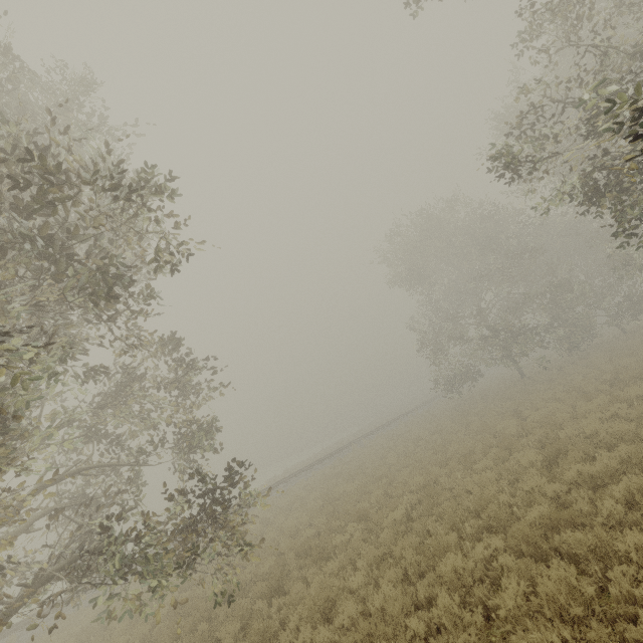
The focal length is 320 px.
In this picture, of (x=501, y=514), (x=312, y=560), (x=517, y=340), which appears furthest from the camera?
(x=517, y=340)

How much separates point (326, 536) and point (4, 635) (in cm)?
1800

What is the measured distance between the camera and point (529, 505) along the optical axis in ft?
25.4

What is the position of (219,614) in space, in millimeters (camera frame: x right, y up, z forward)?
(-2887, -8291, 9102)

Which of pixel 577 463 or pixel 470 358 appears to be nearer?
pixel 577 463

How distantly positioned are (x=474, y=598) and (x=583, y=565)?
1.79 meters

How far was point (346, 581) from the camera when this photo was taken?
7.46 metres

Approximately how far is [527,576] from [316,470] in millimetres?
23388

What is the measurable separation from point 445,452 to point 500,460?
4.25 meters

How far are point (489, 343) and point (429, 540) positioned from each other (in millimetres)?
18217

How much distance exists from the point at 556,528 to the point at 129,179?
49.6ft

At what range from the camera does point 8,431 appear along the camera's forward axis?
17.3 feet

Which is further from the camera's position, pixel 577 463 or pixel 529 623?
pixel 577 463

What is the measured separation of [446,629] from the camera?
17.6 ft

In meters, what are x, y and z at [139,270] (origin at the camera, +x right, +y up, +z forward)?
(-4.13, 1.15, 7.28)

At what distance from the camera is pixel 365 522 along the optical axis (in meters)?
11.0

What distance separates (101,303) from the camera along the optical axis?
1138 centimetres

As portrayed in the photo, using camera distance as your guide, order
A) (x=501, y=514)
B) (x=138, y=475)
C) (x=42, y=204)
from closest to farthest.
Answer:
(x=42, y=204)
(x=501, y=514)
(x=138, y=475)

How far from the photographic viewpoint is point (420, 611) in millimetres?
5441

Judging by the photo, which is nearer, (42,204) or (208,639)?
(42,204)

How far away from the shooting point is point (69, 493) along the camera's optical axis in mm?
12227

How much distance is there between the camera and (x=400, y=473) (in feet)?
49.6

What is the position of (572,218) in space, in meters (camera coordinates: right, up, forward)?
(17.91, 7.36, 22.97)
